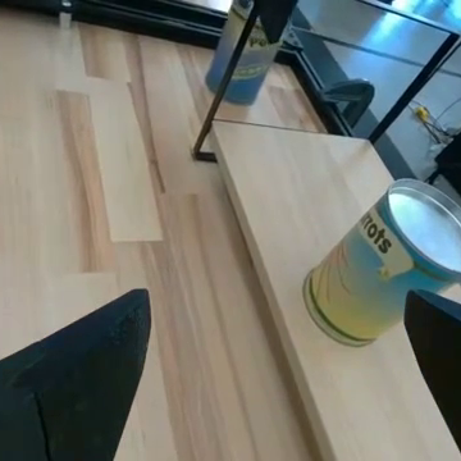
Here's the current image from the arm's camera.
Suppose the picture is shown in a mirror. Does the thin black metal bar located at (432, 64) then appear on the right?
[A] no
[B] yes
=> A
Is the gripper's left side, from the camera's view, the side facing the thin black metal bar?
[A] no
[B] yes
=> A
